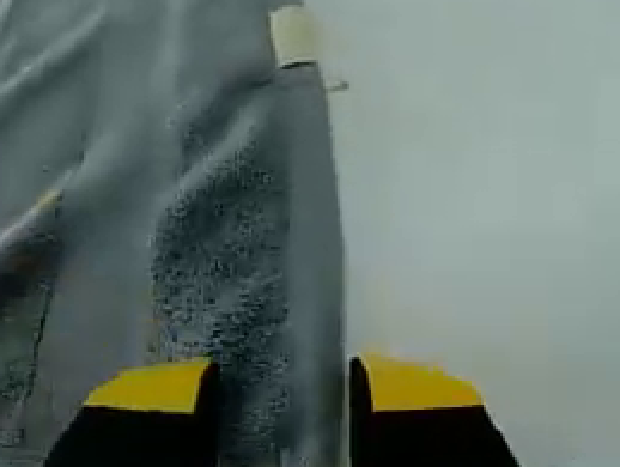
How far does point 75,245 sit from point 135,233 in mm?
25

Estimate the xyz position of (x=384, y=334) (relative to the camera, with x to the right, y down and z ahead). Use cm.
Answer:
(2.0, 2.8, 13.5)

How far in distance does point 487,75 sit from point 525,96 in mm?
17

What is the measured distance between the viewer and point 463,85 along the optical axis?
0.17m

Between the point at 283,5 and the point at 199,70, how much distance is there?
0.162ft

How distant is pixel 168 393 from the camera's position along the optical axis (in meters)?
0.10

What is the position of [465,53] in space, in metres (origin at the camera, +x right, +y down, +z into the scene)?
(0.059, -0.065, 0.175)

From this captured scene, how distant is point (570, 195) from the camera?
0.464 ft

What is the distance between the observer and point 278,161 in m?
0.17

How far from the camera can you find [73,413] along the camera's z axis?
0.14m

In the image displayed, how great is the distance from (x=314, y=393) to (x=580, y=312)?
0.07 metres

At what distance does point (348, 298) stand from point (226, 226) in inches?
1.81

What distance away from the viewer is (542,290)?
0.429 feet

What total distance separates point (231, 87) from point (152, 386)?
0.419 ft

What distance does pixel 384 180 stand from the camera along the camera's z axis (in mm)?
158

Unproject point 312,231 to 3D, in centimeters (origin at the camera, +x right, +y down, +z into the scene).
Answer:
(0.1, -0.1, 15.4)

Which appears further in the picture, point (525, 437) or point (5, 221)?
point (5, 221)

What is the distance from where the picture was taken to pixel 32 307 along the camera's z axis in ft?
0.52

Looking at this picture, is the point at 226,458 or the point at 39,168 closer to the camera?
the point at 226,458

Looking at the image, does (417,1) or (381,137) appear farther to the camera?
(417,1)

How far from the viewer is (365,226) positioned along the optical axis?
0.498 ft

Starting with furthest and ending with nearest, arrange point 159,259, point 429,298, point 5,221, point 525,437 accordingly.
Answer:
point 5,221 → point 159,259 → point 429,298 → point 525,437

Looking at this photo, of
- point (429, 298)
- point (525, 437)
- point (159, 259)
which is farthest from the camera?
point (159, 259)
